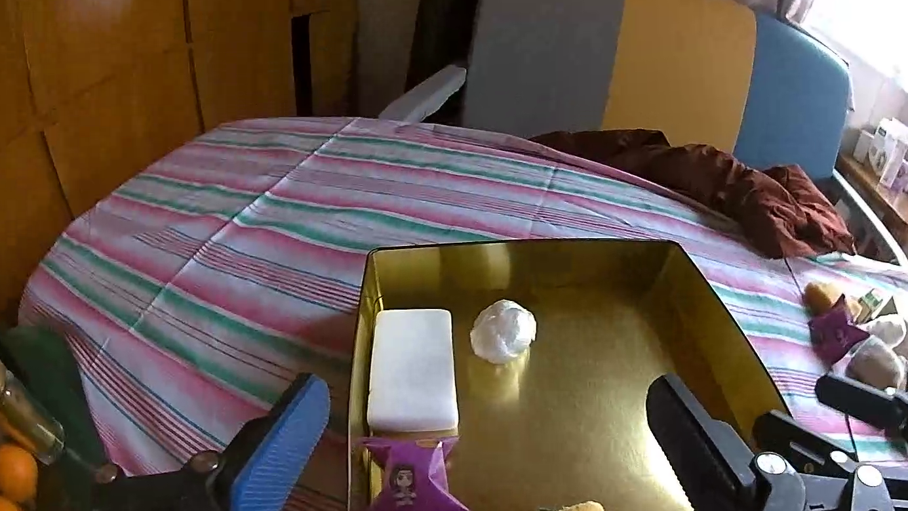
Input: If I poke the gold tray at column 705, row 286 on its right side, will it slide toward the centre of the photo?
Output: yes
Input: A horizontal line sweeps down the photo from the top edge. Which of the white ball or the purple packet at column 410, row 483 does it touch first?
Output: the white ball
